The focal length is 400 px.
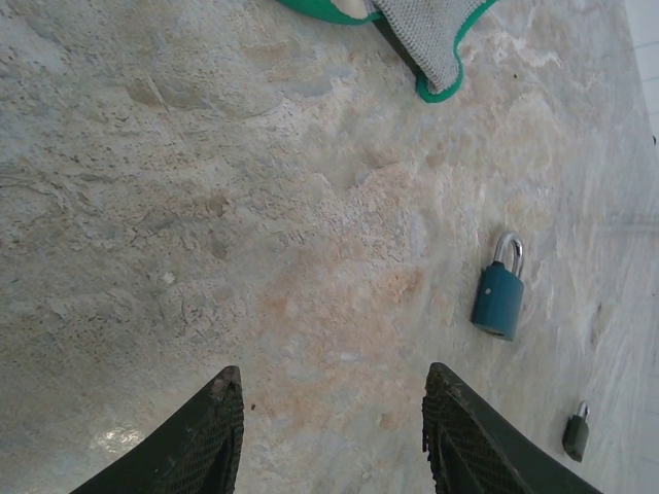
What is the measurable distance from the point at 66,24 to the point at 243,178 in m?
0.056

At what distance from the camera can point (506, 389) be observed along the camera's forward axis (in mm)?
263

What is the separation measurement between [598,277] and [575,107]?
177 millimetres

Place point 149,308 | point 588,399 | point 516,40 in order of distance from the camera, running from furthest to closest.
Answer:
point 588,399
point 516,40
point 149,308

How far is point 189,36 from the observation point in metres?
0.111

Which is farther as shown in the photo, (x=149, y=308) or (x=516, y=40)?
(x=516, y=40)

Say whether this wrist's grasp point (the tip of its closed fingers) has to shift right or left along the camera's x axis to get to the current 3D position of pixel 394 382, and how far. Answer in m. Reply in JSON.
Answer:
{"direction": "right", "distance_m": 0.029}

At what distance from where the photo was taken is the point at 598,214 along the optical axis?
397 millimetres

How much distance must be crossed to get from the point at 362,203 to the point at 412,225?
0.035 metres

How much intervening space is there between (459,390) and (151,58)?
10.9 centimetres

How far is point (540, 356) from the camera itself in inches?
11.93

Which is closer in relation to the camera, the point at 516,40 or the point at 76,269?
the point at 76,269

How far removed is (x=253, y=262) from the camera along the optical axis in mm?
128

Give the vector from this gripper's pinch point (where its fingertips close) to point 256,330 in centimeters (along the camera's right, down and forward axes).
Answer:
(-2.4, -0.6, 3.5)

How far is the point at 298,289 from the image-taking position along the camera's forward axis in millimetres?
141

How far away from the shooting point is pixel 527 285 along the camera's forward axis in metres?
0.280

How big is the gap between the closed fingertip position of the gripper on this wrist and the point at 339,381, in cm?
6.4

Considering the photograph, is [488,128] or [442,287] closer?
[442,287]

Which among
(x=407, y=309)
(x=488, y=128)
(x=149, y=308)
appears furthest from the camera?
(x=488, y=128)

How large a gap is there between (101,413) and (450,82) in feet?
0.570

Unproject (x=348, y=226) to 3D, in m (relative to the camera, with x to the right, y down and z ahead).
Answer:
(0.008, -0.009, 0.157)

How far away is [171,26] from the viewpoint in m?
0.108

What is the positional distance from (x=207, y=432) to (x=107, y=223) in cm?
5.9

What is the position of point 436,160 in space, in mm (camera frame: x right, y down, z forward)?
(52, -43, 196)

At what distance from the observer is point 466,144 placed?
0.216 meters

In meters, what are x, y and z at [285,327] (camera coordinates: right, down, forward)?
(-0.015, 0.027, 0.138)

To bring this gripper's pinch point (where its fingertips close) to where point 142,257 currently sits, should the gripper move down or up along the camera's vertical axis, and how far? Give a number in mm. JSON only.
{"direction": "up", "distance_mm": 31}
